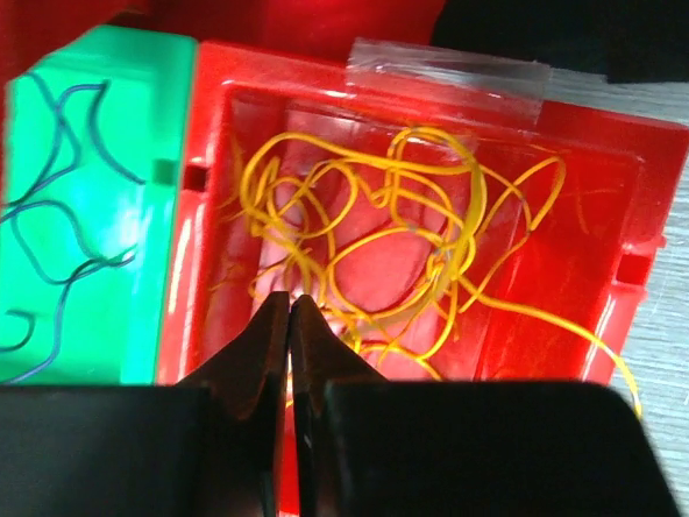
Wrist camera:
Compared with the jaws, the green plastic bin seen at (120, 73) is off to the left.
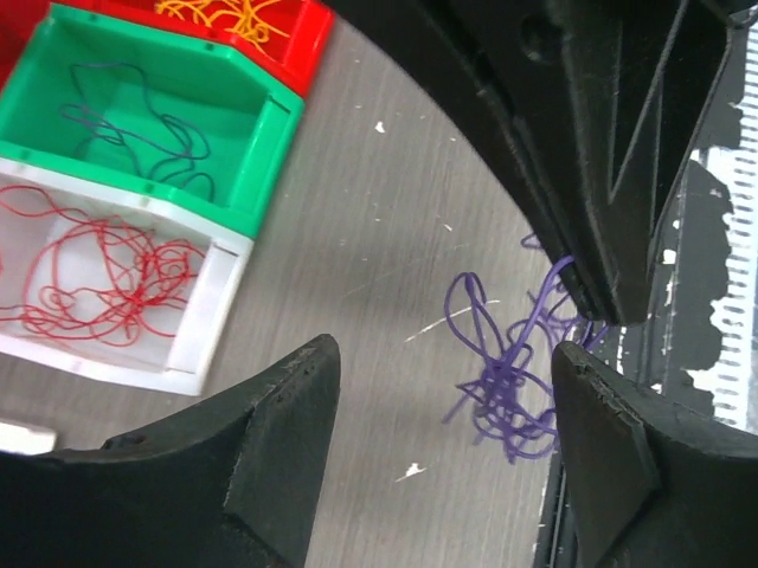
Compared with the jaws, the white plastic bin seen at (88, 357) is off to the left.
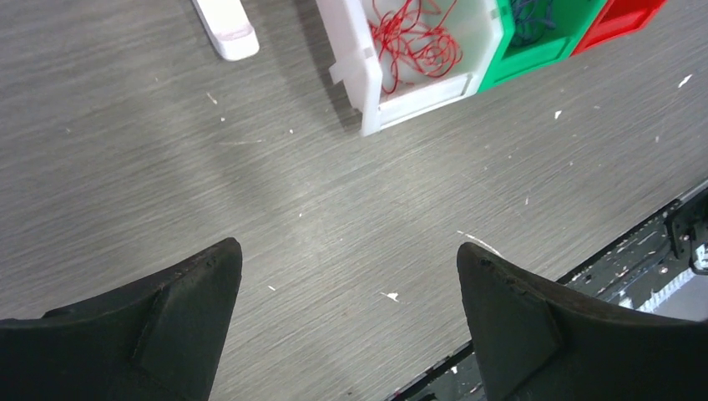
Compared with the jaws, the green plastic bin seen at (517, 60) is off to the right.
